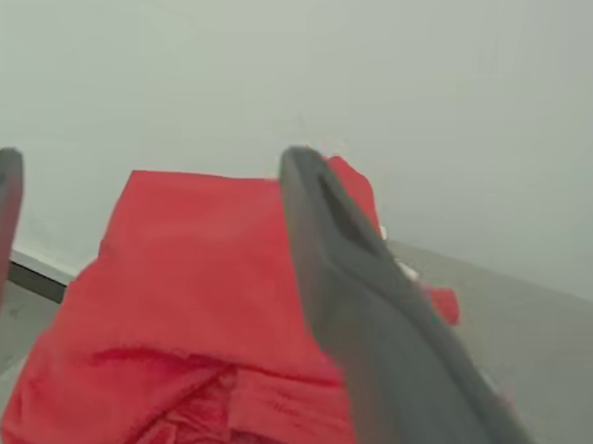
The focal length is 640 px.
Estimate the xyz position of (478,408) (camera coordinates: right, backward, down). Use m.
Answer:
(0.018, -0.074, 0.019)

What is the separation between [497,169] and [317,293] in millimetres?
590

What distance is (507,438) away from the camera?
7.1 cm

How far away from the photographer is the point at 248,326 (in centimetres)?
29.0

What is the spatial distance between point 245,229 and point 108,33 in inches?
18.90

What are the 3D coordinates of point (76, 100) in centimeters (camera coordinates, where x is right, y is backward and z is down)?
(-27.8, -77.1, -15.4)

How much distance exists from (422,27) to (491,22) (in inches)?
2.28

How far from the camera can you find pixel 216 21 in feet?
2.230

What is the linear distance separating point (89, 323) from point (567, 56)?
49.1 centimetres

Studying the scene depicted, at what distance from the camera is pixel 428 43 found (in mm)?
629

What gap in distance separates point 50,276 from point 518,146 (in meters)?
0.639

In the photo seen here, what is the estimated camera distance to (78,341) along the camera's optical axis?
0.280 metres

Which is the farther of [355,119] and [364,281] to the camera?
[355,119]

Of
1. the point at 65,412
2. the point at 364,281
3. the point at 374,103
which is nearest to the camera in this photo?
the point at 364,281

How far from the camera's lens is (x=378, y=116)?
66.6cm

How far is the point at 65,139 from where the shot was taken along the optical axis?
79.8 centimetres

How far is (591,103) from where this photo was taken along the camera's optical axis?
609 mm

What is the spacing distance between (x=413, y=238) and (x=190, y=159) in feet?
0.850

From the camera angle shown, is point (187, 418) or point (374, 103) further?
point (374, 103)

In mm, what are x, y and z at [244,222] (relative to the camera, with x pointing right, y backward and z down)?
(-29, -360, 0)

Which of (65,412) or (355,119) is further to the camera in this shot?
(355,119)

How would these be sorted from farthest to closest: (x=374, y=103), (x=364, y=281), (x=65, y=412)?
1. (x=374, y=103)
2. (x=65, y=412)
3. (x=364, y=281)

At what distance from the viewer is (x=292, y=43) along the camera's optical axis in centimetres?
66.5
